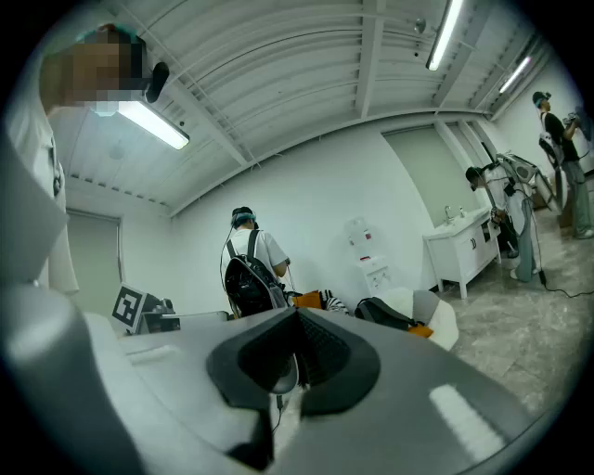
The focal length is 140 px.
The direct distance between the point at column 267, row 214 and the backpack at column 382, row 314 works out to 179 cm.
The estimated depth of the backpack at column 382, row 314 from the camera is 97 cm.
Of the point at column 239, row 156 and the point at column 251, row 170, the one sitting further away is the point at column 251, row 170.
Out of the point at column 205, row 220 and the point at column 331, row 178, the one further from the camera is the point at column 205, row 220.
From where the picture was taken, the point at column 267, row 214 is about 197 cm away.
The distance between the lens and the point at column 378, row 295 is 123 cm.
